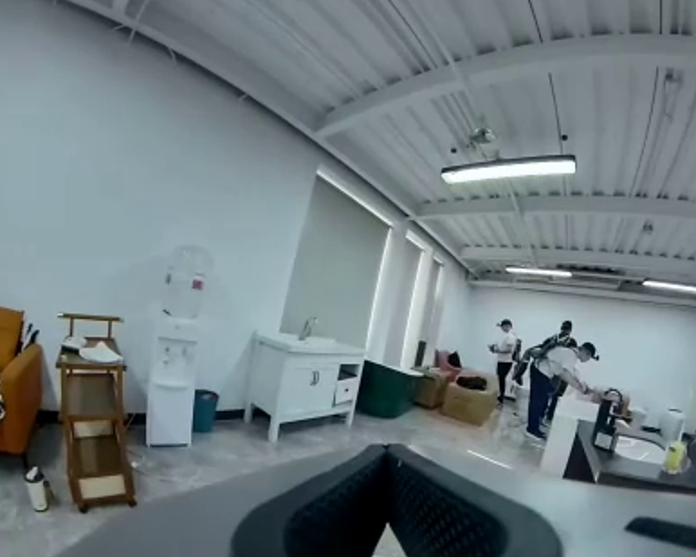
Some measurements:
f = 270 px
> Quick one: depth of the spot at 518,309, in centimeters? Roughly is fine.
Approximately 455 cm.
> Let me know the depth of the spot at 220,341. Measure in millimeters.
Depth: 2080 mm.
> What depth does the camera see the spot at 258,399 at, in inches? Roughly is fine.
Around 82 in.
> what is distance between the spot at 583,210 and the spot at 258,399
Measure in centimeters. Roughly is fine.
368 cm
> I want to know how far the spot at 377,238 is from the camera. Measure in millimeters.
Depth: 3640 mm.
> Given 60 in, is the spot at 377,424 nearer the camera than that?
Nope
